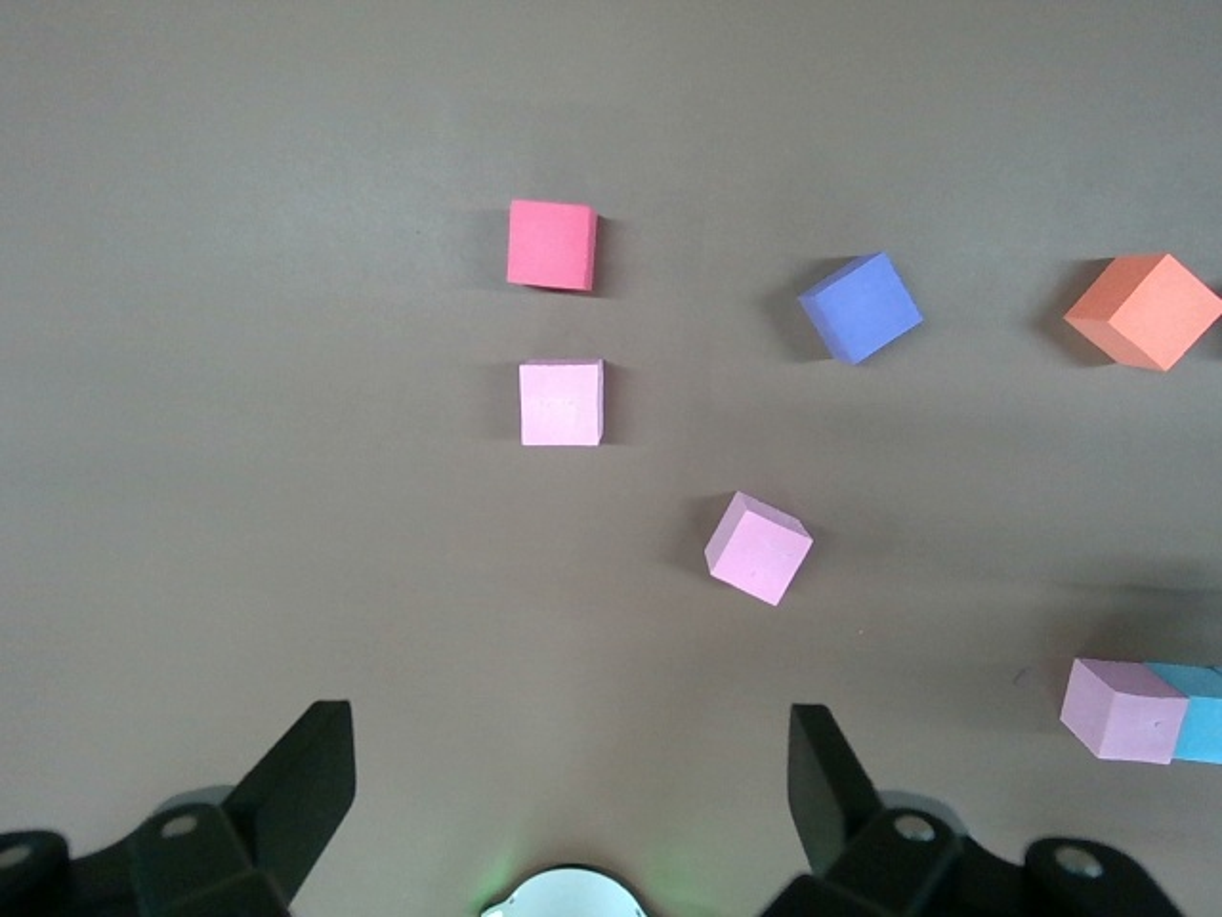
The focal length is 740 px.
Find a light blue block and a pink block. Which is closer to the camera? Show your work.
Light blue block: pixel (860, 306), depth: about 54.4 cm
Pink block: pixel (1127, 715), depth: about 60.8 cm
Compare the depths: 54.4 < 60.8
Answer: light blue block
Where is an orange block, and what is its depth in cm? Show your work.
Pixel: (1148, 310)
Edge pixels: (1103, 274), (1187, 347)
Size in the image = sqrt((1187 - 1103)^2 + (347 - 274)^2) = 111 px
Real size: about 8.1 cm
Depth = focal length * real size / size in the image = 740 * 8.1 / 111 = 54.0 cm
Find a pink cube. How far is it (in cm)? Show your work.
Pixel: (757, 549)
Edge pixels: (717, 529), (797, 569)
Size in the image = sqrt((797 - 717)^2 + (569 - 529)^2) = 89 px
Real size: about 7.2 cm
Depth = focal length * real size / size in the image = 740 * 7.2 / 89 = 59.9 cm
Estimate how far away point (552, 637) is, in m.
0.68
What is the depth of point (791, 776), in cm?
15.5
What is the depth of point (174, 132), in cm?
59.7
